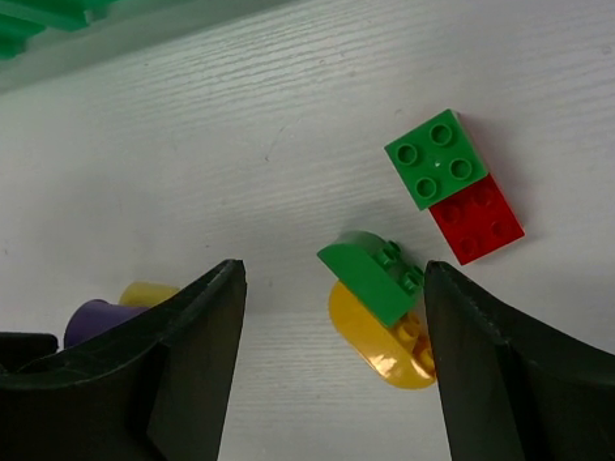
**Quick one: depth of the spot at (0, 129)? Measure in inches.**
Around 13.3 in.

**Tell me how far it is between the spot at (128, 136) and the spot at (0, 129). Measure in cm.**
Around 10.1 cm.

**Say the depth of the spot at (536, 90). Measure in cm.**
Around 22.2 cm.

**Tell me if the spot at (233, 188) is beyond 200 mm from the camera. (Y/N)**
Y.

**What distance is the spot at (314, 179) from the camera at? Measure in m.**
Around 0.268 m.

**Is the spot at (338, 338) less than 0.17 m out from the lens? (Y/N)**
N.

